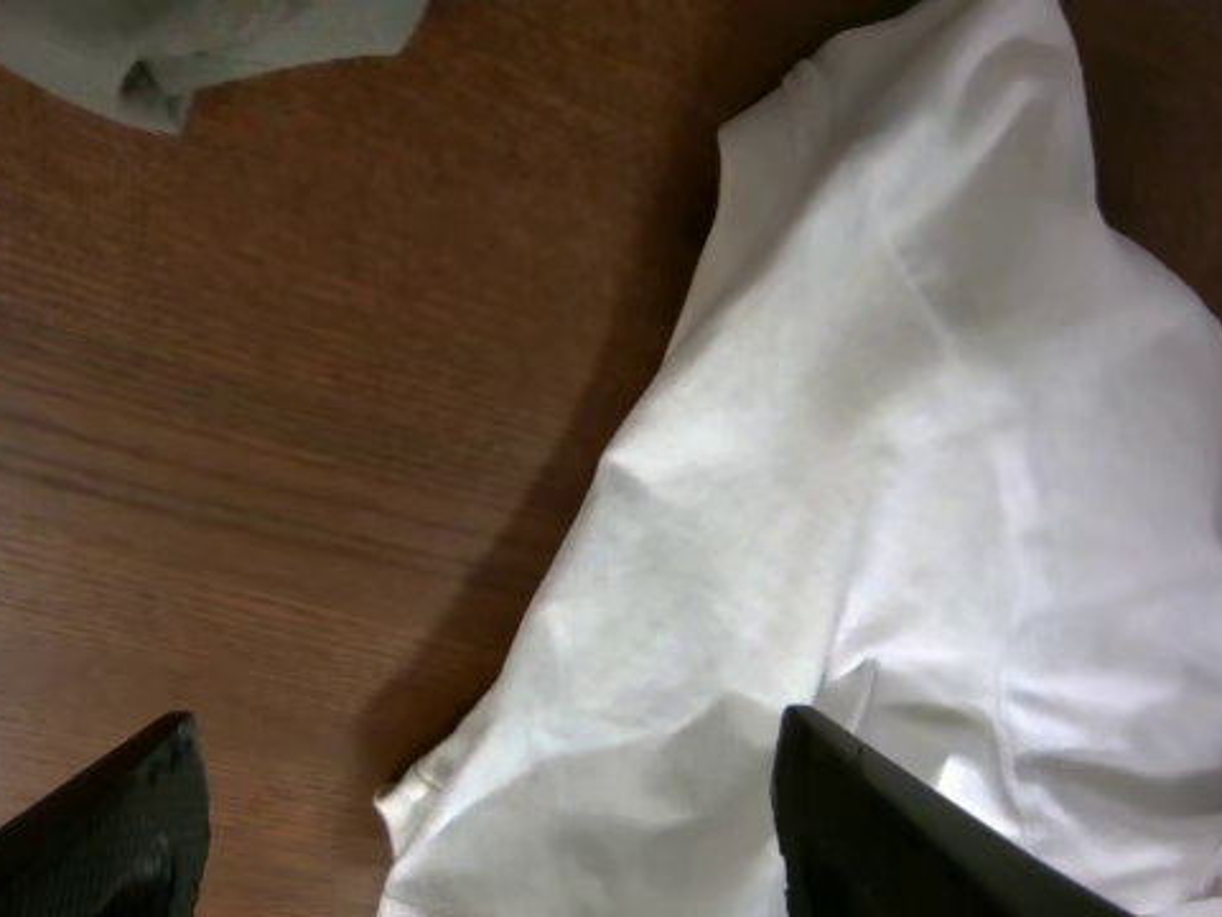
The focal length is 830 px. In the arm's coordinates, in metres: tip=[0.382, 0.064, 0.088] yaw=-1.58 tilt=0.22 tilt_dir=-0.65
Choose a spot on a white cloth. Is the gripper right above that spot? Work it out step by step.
White cloth: pixel (943, 520)
Where the gripper would land: (435, 490)
Error right in the image ~ 0.109 m
Error up in the image ~ -0.002 m
Image right, in the arm's axes = (cos(yaw), sin(yaw)) = (cos(-1.58), sin(-1.58)) = (-0.009, -1.000)
Image up, in the arm's axes = (-sin(yaw), cos(yaw)) = (1.000, -0.009)
Move = error right * image right + error up * image up = 0.109 * (-0.009, -1.000) + (-0.002) * (1.000, -0.009) = (-0.003, -0.109) m
New position = tip + move = (0.382, 0.064) + (-0.003, -0.109) = (0.379, -0.045) m
Length of the move = sqrt((-0.003)**2 + (-0.109)**2) = 0.109 m
Lined up (within 0.02 m)? 0.109 >= 0.02, so no
